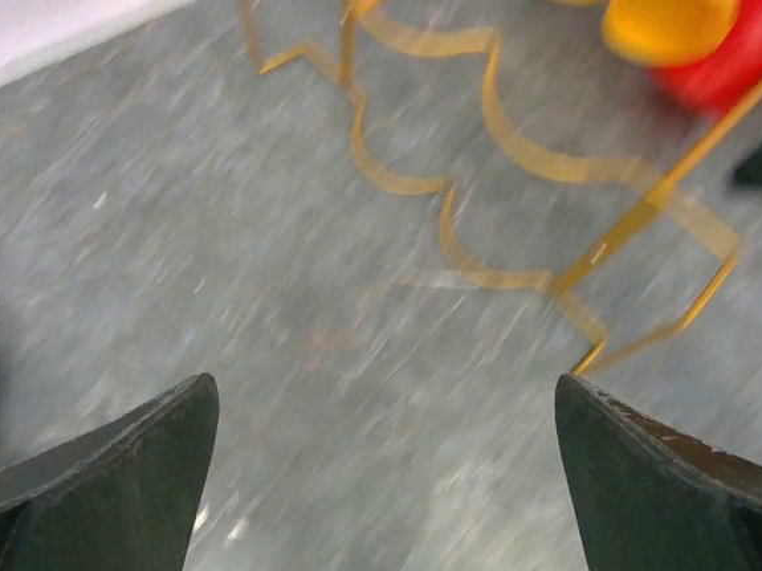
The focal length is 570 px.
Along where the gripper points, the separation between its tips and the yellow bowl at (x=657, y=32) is 35.2 centimetres.
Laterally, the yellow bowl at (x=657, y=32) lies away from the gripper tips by 19.9 centimetres to the right.
